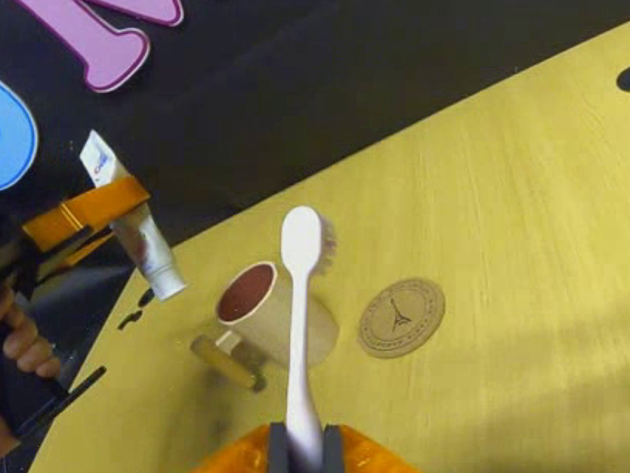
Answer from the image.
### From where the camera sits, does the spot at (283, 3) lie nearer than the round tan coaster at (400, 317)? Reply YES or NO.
NO

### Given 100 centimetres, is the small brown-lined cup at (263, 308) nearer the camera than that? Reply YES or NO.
YES

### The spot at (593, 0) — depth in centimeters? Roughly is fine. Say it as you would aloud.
Forty-nine centimetres

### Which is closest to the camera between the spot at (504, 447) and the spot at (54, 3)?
The spot at (504, 447)

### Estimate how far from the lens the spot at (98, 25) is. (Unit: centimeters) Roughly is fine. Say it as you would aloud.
Fifty-four centimetres

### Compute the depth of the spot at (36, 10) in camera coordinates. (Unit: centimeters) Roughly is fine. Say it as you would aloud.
Fifty-one centimetres

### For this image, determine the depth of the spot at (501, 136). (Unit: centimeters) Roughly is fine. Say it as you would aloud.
Fifty-three centimetres

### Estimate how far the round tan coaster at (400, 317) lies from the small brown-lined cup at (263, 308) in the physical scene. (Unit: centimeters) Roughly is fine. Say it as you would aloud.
Twelve centimetres

